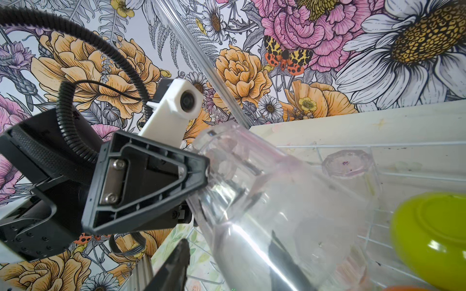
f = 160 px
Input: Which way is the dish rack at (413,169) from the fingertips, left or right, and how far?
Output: right by 13 inches
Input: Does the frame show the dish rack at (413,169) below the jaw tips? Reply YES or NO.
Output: NO
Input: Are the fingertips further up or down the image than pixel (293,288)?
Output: up
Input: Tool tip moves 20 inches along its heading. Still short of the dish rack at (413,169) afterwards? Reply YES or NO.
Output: NO
